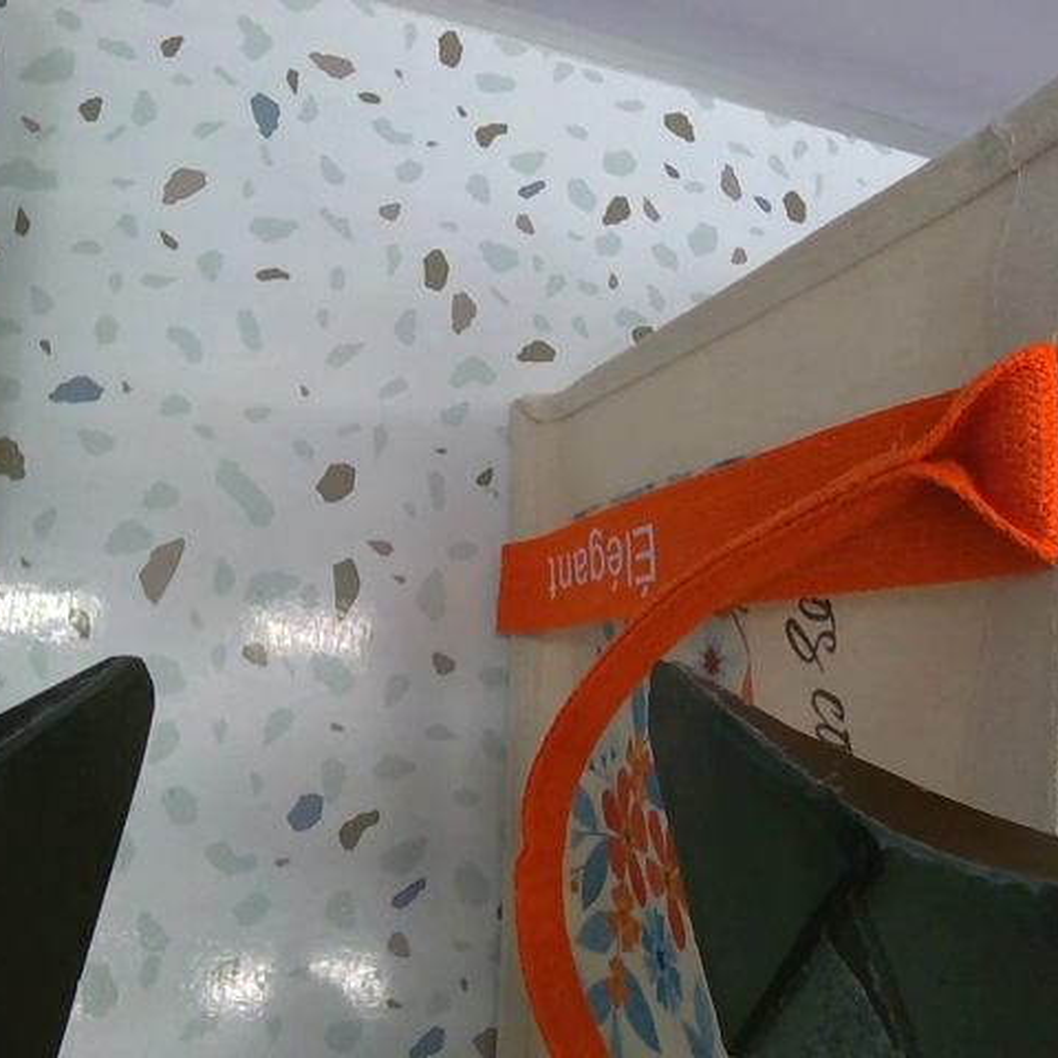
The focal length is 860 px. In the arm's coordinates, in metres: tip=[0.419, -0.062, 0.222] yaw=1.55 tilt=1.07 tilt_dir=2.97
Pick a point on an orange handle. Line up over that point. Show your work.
Orange handle: at (937, 490)
Going straight down, the gripper lands at: (280, 701)
Offset right in the image ≈ 0.095 m
Offset up in the image ≈ 0.033 m
Image right, in the arm's axes = (cos(yaw), sin(yaw)) = (cos(1.55), sin(1.55)) = (0.021, 1.000)
Image up, in the arm's axes = (-sin(yaw), cos(yaw)) = (-1.000, 0.021)
Move = offset right × image right + offset up × image up = 0.095 × (0.021, 1.000) + 0.033 × (-1.000, 0.021) = (-0.031, 0.096) m
Goal = tip + move = (0.419, -0.062) + (-0.031, 0.096) = (0.388, 0.034) m
Distance to move = √((-0.031)² + 0.096²) = 0.101 m
Already lined up (within 0.02 m)? 0.101 ≥ 0.02, so no
